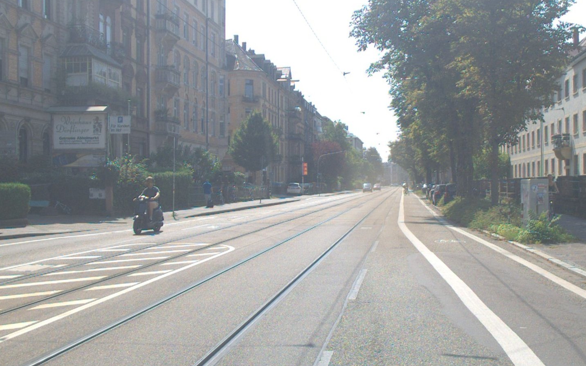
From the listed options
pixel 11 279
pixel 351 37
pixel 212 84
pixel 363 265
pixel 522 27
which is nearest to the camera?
pixel 11 279

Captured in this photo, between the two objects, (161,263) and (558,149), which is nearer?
(161,263)

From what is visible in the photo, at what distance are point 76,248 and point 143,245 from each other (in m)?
1.62

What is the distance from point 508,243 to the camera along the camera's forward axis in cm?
1649

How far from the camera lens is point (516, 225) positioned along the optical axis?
19425 millimetres

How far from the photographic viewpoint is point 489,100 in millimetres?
22833

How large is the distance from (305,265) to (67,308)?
16.5 feet

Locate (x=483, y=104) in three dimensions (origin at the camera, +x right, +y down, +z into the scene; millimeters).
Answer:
(6939, -2744, 23938)

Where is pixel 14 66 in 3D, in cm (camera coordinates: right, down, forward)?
(-1364, -546, 3263)

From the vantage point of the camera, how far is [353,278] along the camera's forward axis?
10.5m

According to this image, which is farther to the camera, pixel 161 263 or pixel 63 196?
pixel 63 196

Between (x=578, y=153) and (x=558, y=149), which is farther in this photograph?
(x=558, y=149)

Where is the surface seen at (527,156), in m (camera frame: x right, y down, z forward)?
(25.34, -2.68, 70.76)

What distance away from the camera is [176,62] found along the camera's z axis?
2216 inches

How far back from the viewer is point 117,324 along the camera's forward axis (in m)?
7.31

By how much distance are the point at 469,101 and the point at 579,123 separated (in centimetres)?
2466

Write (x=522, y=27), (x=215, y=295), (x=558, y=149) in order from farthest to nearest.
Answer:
(x=558, y=149) → (x=522, y=27) → (x=215, y=295)

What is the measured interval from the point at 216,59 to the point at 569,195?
44.3 metres

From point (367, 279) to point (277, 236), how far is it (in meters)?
8.93

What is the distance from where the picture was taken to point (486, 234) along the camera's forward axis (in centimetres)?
1912

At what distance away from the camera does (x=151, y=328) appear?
7085mm

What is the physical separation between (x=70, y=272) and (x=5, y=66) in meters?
23.5

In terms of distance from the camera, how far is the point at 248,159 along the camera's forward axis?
234 feet
